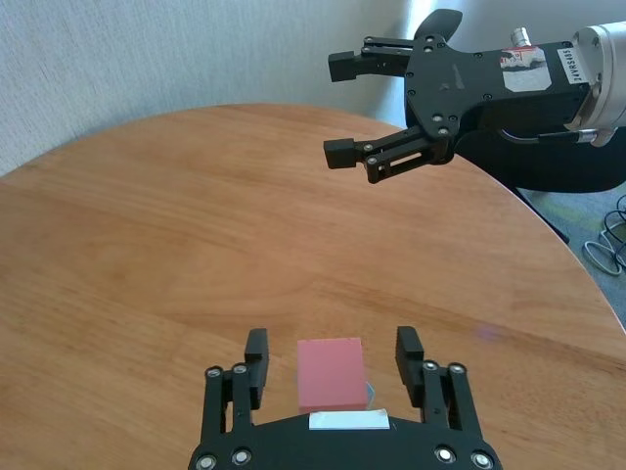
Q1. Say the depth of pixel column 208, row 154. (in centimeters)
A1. 41.3 centimeters.

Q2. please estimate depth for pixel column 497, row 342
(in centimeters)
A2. 27.3 centimeters.

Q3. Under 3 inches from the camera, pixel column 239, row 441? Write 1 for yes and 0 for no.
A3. 0

